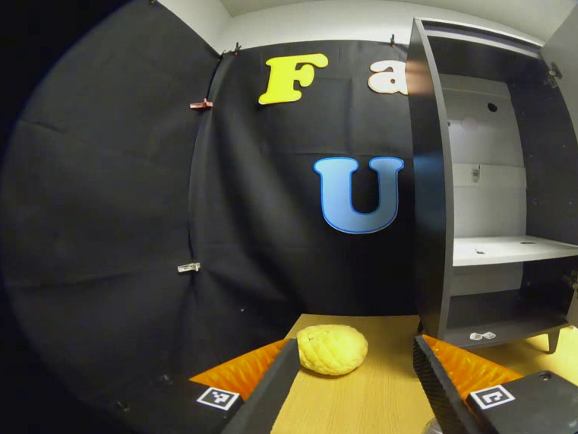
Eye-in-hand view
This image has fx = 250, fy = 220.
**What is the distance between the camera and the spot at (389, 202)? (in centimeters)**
77.2 cm

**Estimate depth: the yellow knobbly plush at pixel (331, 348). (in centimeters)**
44.7 cm

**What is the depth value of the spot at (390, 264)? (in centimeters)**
77.3 cm

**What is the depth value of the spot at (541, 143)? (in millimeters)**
341 mm

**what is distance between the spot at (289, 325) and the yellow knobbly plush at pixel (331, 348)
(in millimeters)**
470 mm

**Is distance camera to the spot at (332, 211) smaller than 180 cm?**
yes

